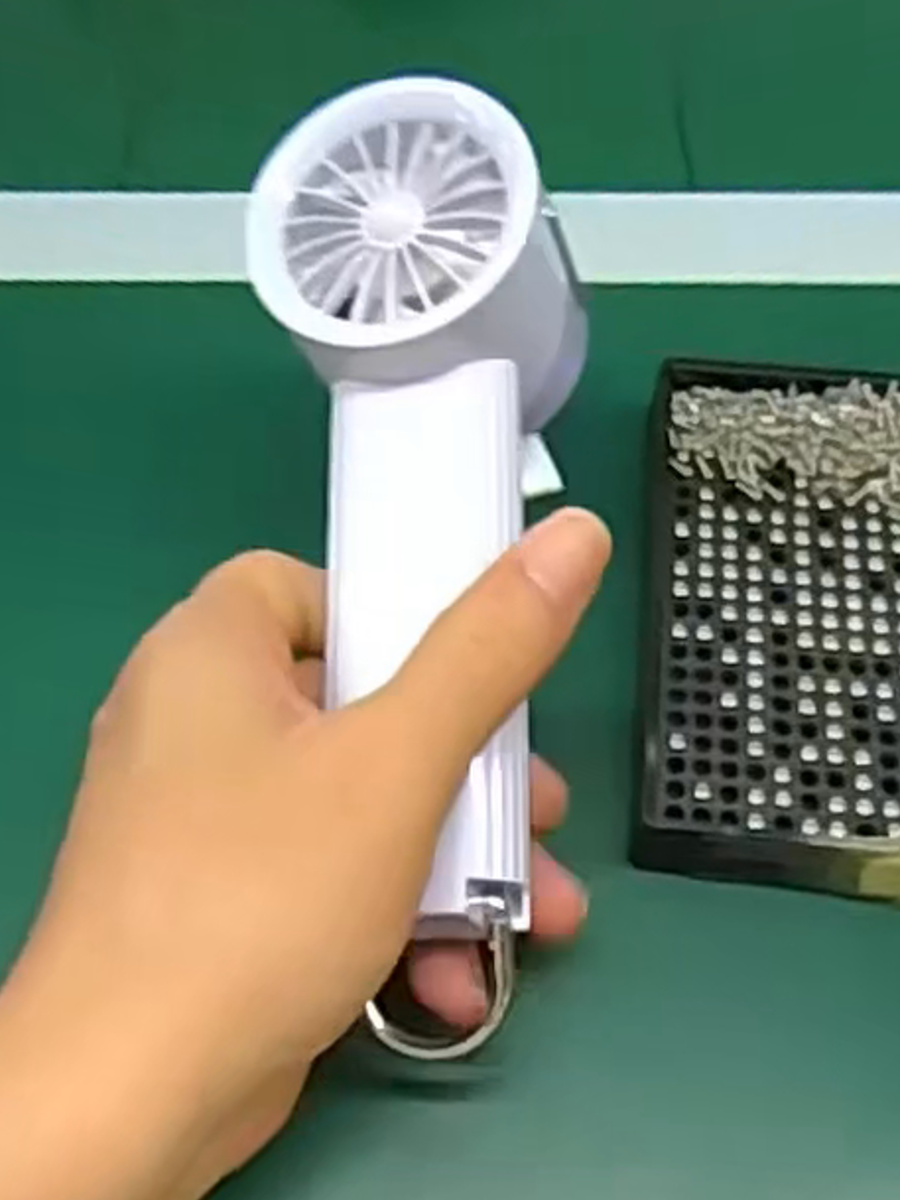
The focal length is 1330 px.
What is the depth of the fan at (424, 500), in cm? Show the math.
Endpoints: (344, 92), (492, 1038)
Physical size ≈ 19.9 cm
Size in the image = sqrt((492 - 344)^2 + (1038 - 92)^2) = 958 px
Depth = focal length * physical size / size in the image = 1330 * 19.9 / 958 = 27.6 cm
